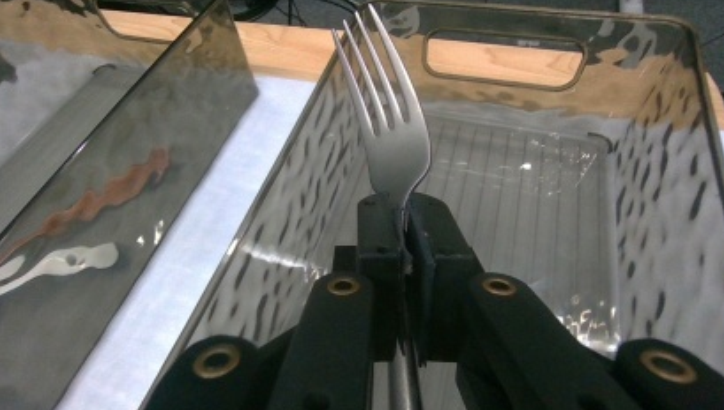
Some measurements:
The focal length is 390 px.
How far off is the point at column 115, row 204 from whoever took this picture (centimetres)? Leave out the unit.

18.1

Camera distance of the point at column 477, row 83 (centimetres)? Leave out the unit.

23.3

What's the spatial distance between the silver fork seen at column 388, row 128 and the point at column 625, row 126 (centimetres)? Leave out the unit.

18.3

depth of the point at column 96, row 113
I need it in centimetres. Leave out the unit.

28.4

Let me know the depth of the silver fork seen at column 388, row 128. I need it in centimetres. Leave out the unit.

10.2

